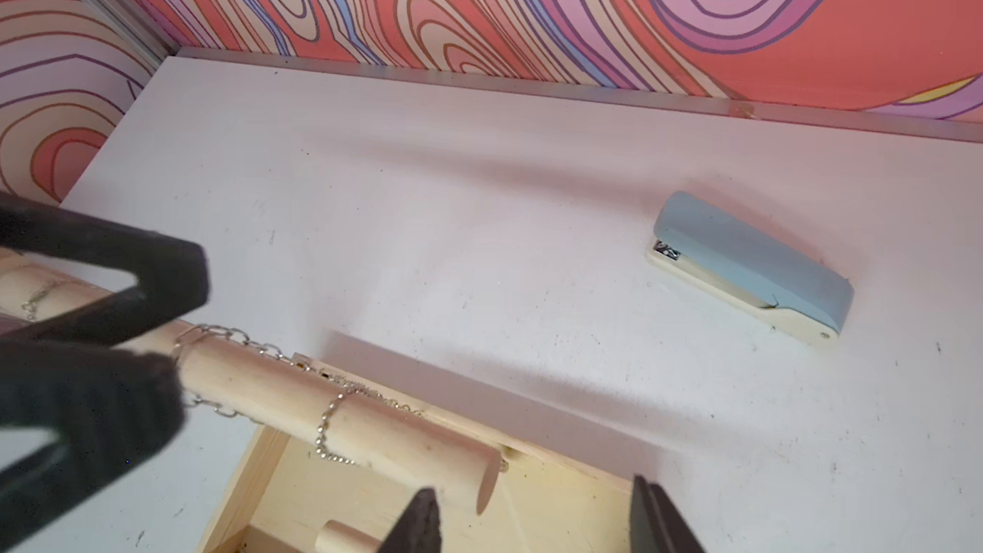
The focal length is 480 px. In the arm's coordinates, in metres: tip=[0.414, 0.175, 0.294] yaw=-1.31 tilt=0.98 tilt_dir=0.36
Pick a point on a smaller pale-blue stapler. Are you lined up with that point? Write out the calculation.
Smaller pale-blue stapler: pixel (724, 256)
Where the gripper would land if lowered vertically: (600, 522)
Gap right in the picture ≈ 0.099 m
Gap up in the picture ≈ 0.159 m
Picture right, in the arm's axes = (cos(yaw), sin(yaw)) = (cos(-1.31), sin(-1.31)) = (0.258, -0.966)
Picture up, in the arm's axes = (-sin(yaw), cos(yaw)) = (0.966, 0.258)
Move = gap right × picture right + gap up × picture up = 0.099 × (0.258, -0.966) + 0.159 × (0.966, 0.258) = (0.179, -0.055) m
Goal = tip + move = (0.414, 0.175) + (0.179, -0.055) = (0.593, 0.120) m
Distance to move = √(0.179² + (-0.055)²) = 0.187 m
Lined up (within 0.02 m)? 0.187 ≥ 0.02, so no
